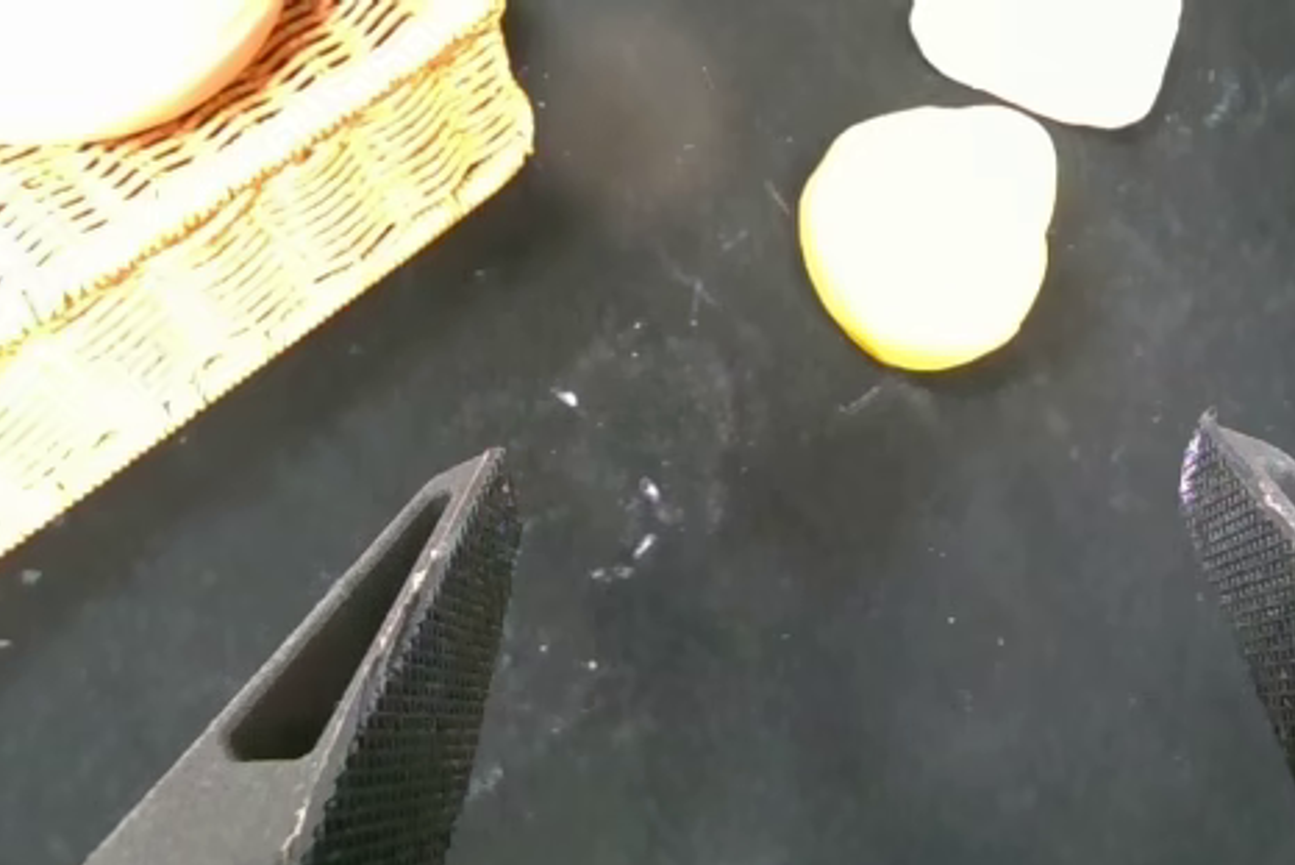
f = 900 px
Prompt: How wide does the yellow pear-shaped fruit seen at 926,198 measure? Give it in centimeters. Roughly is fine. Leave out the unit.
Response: 7

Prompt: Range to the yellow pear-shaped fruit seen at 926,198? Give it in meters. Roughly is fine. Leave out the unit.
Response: 0.25

